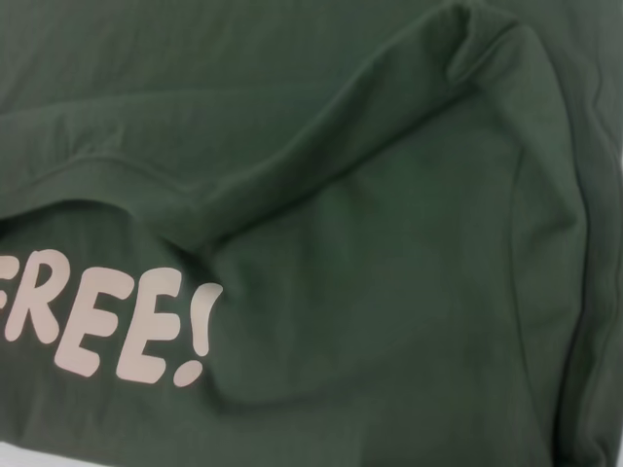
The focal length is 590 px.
the surface at (222, 50) range from camera ... 32.7 centimetres.
the surface at (428, 304) distance to camera ... 22.8 centimetres.
Euclidean distance the surface at (476, 435) to the surface at (222, 50) ... 23.6 centimetres.
farther from viewpoint the surface at (389, 233) vs the surface at (22, 445) ... The surface at (22, 445).
shallower of the surface at (307, 275) and the surface at (476, 435) ... The surface at (476, 435).
the surface at (332, 169) camera distance ... 26.6 centimetres.
3D dist the surface at (307, 275) to the surface at (389, 233) ... 4.0 centimetres.
